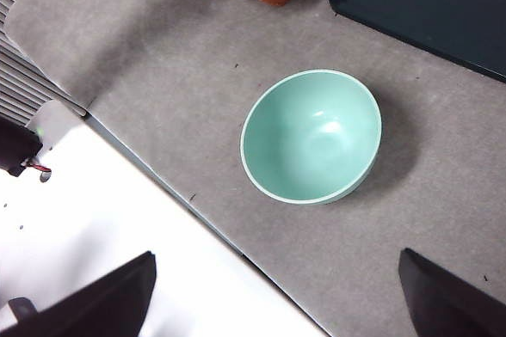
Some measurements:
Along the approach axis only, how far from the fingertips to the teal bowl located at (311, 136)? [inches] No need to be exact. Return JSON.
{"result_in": 10}
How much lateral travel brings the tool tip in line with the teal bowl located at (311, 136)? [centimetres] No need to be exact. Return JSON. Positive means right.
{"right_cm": 3}
